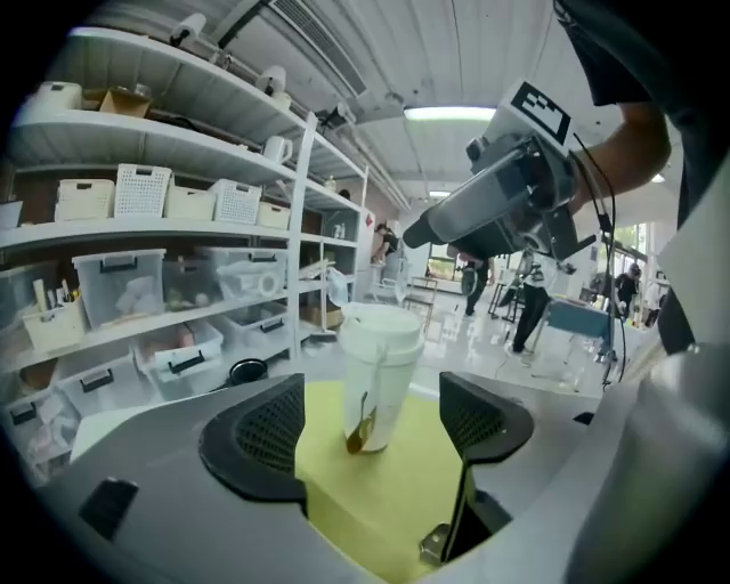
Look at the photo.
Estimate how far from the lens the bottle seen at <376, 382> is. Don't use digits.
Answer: six inches
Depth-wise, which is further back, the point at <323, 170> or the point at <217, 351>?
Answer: the point at <323, 170>
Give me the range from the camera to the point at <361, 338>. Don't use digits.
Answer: six inches
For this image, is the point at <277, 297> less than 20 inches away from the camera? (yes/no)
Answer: no
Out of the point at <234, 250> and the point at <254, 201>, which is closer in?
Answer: the point at <234, 250>
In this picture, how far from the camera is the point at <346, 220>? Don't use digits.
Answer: eighty-two inches
